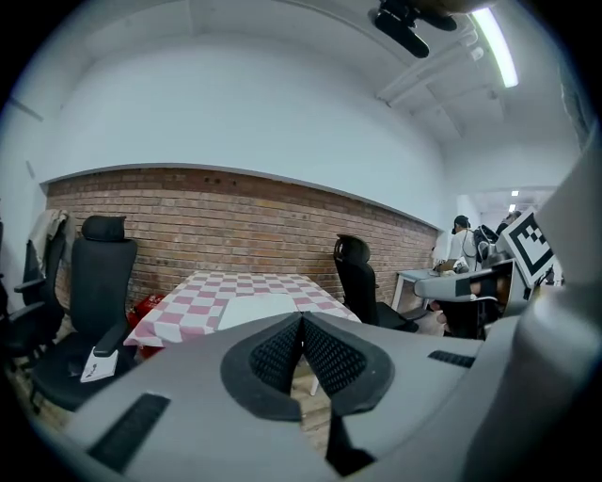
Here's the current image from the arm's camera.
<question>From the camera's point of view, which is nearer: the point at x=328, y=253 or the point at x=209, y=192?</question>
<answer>point at x=209, y=192</answer>
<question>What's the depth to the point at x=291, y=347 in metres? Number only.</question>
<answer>0.084</answer>
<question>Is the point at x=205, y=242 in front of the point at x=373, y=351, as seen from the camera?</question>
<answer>no</answer>
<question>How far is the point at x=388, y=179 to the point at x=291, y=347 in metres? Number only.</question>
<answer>1.555</answer>
